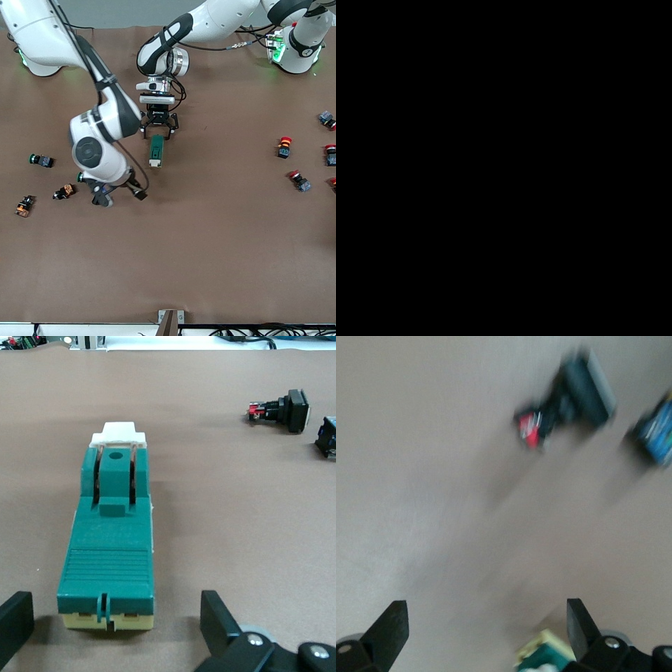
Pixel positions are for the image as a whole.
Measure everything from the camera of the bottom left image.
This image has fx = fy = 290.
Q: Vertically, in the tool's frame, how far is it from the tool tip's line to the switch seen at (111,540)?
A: In the gripper frame, the switch seen at (111,540)'s up/down displacement from the approach line is 42 millimeters up.
